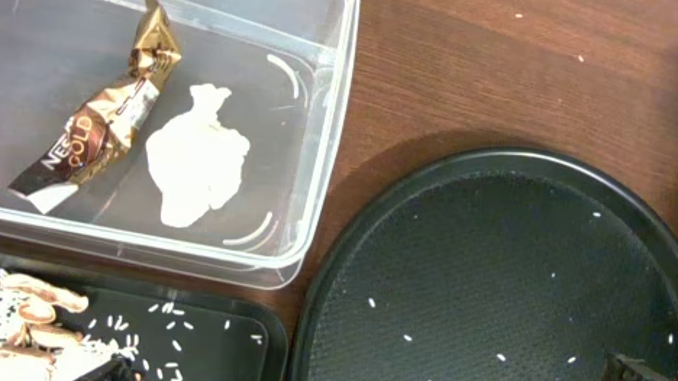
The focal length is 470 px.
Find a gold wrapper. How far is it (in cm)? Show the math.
Position in the image: (96, 141)
Endpoints: (40, 211), (168, 21)
Apparent size = √((168 - 40)² + (211 - 21)²) = 229 px
Real size ≈ 14.1 cm
Distance = focal length · real size / apparent size = 470 · 14.1 / 229 = 28.9 cm
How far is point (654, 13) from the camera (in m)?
0.484
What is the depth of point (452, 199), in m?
0.376
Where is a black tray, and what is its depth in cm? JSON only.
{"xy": [520, 267], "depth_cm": 37.9}
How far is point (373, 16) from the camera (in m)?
0.397
